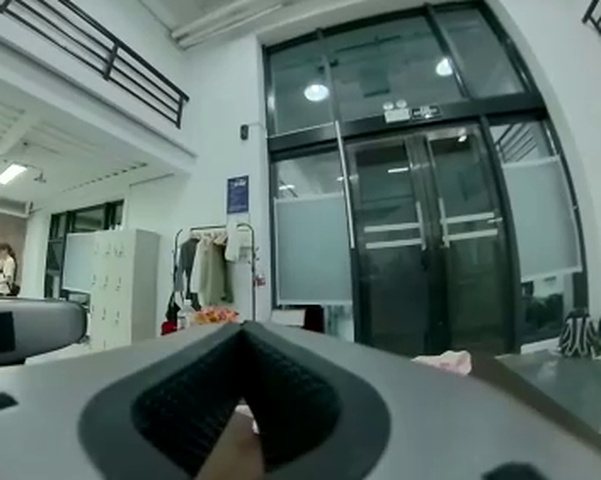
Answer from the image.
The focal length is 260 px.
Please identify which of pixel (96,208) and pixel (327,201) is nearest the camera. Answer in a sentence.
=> In the comparison between pixel (96,208) and pixel (327,201), the closer to the camera is pixel (327,201).
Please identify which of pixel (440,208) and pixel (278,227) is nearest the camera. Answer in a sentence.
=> In the comparison between pixel (440,208) and pixel (278,227), the closer to the camera is pixel (440,208).
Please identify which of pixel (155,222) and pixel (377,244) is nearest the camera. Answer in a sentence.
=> In the comparison between pixel (155,222) and pixel (377,244), the closer to the camera is pixel (377,244).
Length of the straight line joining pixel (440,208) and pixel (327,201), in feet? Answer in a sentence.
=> Pixel (327,201) lies at a distance from pixel (440,208) of about 4.0 feet.
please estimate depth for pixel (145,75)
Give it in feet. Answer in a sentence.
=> In this image, the depth of pixel (145,75) is roughly 8.1 feet.
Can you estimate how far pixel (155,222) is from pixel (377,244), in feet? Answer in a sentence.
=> The 3D distance between pixel (377,244) and pixel (155,222) comes to 9.4 feet.
